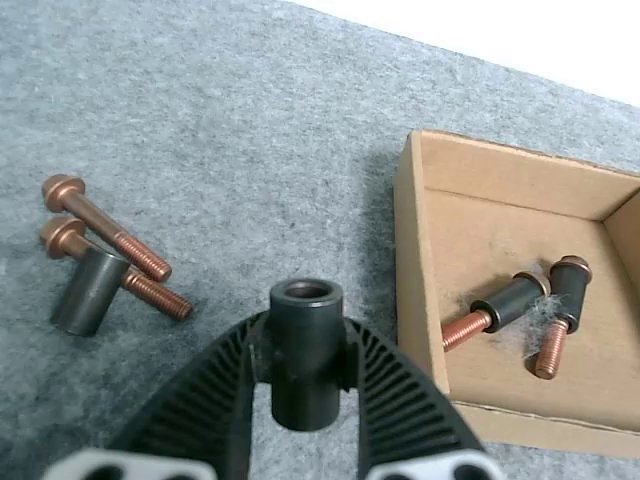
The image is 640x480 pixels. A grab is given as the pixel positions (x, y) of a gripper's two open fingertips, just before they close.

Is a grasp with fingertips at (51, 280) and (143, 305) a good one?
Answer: Yes

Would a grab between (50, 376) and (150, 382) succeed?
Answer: No

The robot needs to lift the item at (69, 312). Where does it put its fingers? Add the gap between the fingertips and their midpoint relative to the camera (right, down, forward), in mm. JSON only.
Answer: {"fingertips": [[44, 286], [140, 314]], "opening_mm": 41, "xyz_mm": [-99, 25, 187]}

